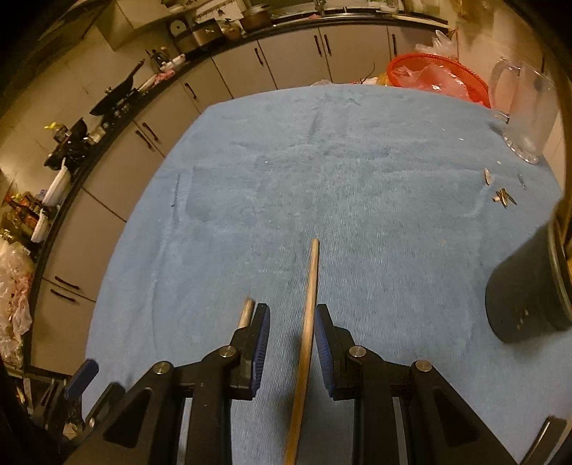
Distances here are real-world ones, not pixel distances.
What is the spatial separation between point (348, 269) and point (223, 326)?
4.50 inches

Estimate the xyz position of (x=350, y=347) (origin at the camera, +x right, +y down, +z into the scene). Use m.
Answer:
(0.026, 0.040, 0.083)

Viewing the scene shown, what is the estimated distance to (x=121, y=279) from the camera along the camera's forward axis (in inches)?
9.41

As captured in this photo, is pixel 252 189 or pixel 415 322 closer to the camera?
pixel 415 322

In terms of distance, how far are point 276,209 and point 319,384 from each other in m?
0.160

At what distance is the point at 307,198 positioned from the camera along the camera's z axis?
208 millimetres

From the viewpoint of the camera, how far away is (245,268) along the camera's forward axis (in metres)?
0.194

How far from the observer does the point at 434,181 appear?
0.179 m

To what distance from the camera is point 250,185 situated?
0.238m

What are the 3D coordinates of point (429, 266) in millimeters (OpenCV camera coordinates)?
(113, 11, 150)

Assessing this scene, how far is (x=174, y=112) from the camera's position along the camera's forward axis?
88.0 centimetres

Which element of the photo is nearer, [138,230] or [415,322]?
[415,322]

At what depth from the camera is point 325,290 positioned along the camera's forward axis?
0.547 feet

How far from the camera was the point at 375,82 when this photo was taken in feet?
1.628

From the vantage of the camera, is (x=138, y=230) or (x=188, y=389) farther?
(x=138, y=230)

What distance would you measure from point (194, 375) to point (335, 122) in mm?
303

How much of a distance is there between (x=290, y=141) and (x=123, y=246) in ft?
0.953

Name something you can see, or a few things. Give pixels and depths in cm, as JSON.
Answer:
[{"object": "long wooden stick", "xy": [307, 333], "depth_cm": 15.3}]
